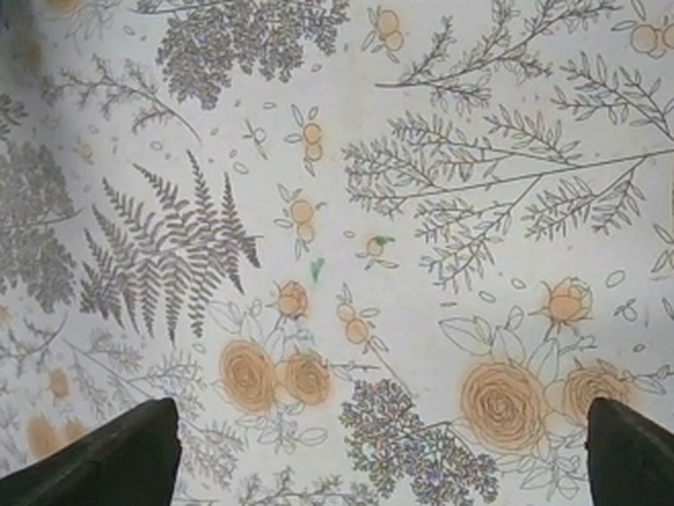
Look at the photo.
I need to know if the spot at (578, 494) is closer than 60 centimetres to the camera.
yes
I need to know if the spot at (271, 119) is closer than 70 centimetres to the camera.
yes
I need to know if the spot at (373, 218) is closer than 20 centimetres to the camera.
no
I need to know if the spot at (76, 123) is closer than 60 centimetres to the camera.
yes
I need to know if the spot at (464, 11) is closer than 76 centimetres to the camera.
yes
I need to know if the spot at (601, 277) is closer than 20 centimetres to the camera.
no
